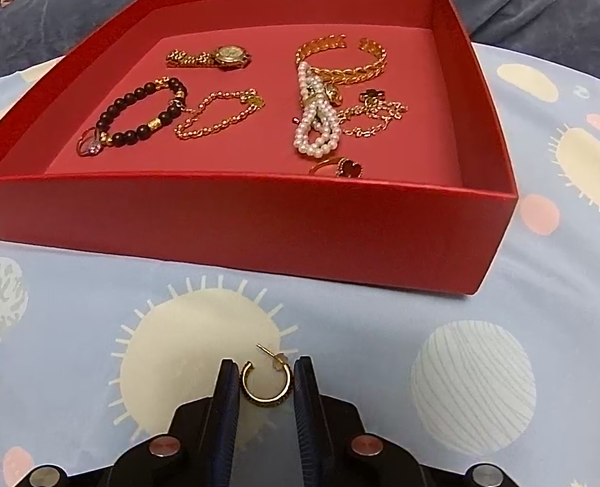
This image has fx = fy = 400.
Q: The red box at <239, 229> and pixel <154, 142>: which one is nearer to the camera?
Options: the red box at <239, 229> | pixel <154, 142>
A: the red box at <239, 229>
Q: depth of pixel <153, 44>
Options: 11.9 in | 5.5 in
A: 11.9 in
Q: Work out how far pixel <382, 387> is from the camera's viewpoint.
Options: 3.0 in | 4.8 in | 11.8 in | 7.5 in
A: 4.8 in
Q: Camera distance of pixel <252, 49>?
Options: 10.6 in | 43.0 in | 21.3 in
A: 10.6 in
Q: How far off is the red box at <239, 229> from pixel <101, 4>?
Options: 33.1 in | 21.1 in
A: 33.1 in
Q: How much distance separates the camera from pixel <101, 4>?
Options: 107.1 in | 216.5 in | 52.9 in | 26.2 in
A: 26.2 in
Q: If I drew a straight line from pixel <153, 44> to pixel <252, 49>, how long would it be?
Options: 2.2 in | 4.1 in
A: 4.1 in
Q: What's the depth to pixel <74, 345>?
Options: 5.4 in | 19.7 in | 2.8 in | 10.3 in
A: 5.4 in
